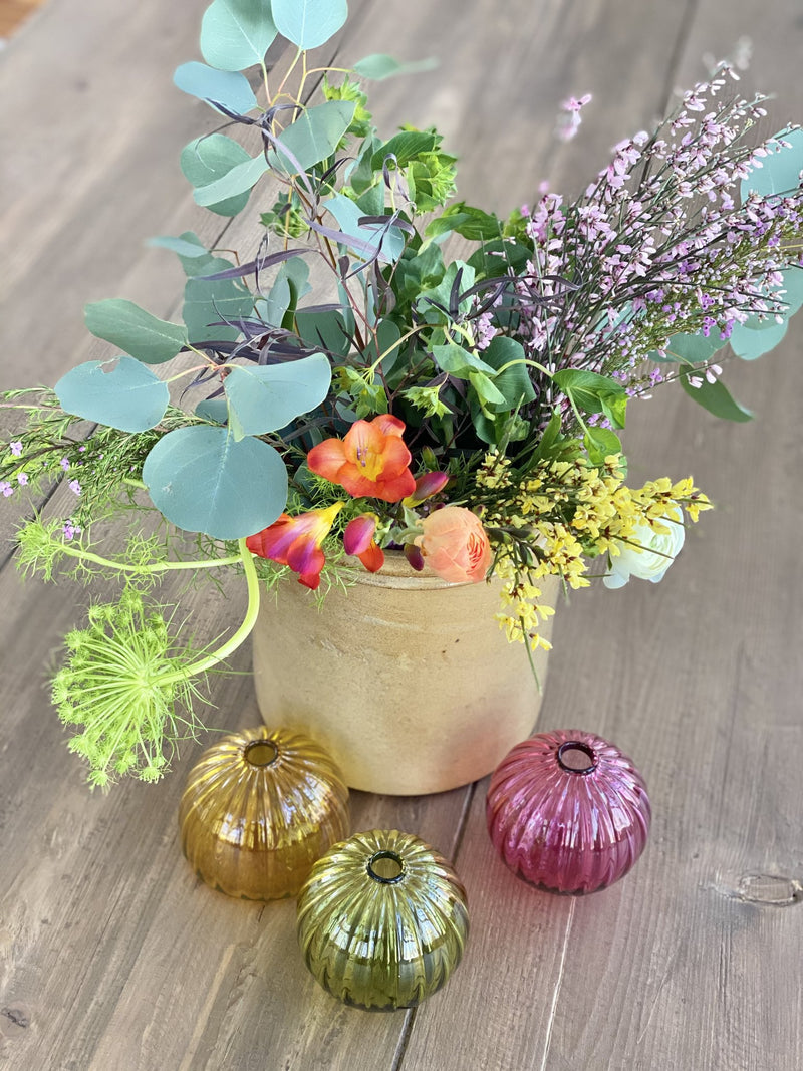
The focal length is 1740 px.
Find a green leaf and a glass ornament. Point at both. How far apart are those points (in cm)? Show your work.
Green leaf: pixel (215, 482), depth ~ 86.1 cm
Glass ornament: pixel (381, 921), depth ~ 92.4 cm
Difference across the image ~ 24.5 cm
Depth difference = 92.4 - 86.1 = 6.3 cm
Total distance = sqrt(difference across the image**2 + depth difference**2) = sqrt(24.5**2 + 6.3**2) = 25.3 cm
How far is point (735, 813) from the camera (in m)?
1.09
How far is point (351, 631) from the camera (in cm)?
99.0
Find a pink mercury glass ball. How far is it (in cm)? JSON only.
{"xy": [567, 811], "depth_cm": 98.7}
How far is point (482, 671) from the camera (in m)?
1.02
